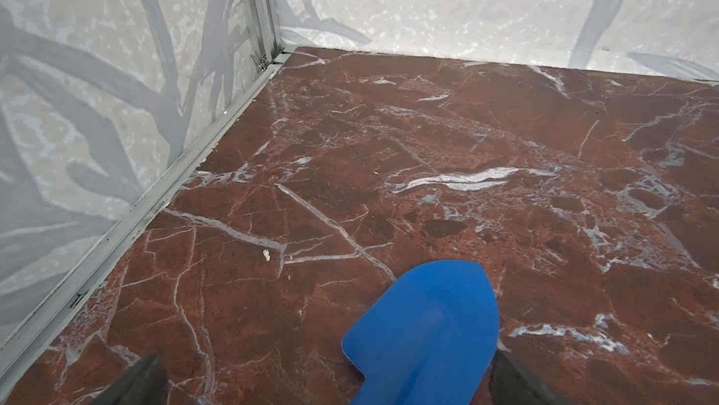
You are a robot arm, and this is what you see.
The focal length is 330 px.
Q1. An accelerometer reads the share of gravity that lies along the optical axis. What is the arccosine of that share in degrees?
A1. 42

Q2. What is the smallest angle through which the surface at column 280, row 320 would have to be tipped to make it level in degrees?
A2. 0

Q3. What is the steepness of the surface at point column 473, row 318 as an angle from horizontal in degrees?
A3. 5

